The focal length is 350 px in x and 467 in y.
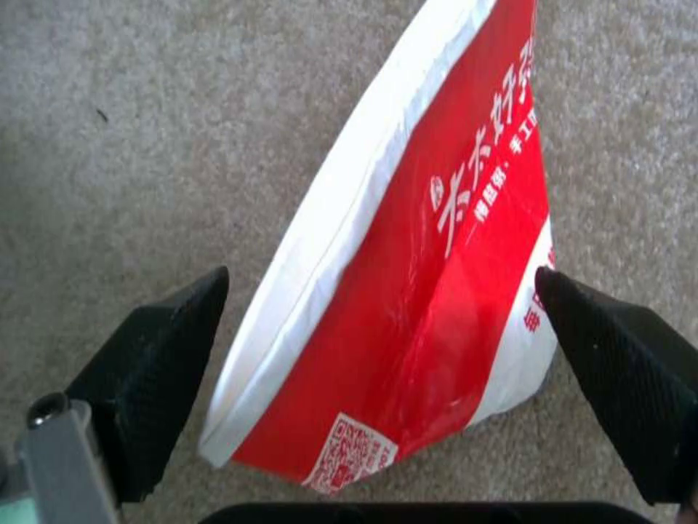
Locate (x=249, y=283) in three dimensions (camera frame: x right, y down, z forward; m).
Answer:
(-0.044, 0.007, 0.158)

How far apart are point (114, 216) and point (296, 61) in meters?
0.107

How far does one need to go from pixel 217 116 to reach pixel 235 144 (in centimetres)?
1.7

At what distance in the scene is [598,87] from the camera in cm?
17.6

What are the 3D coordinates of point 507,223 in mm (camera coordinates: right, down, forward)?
(65, -13, 145)

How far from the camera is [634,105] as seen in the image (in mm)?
173

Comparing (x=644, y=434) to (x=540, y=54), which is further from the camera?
(x=540, y=54)

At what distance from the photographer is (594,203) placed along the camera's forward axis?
0.527 feet

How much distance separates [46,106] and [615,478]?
0.296 m

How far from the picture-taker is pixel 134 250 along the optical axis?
0.539 ft

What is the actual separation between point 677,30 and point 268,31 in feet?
0.707

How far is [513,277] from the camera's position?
0.458 ft

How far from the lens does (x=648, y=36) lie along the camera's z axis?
18.3 centimetres

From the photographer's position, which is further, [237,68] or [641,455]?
[237,68]

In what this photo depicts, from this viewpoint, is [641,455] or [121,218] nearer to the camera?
[641,455]

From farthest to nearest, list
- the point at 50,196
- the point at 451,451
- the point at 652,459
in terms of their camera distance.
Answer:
the point at 50,196 > the point at 451,451 > the point at 652,459

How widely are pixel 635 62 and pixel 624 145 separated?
0.130ft

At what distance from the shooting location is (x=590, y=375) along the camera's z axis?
0.309 feet

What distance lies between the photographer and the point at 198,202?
169 mm

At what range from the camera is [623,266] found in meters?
0.153

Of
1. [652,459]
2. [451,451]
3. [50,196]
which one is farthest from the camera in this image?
[50,196]

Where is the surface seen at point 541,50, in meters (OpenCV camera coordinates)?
(0.100, -0.083, 0.182)

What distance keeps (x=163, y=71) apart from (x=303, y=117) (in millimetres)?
81
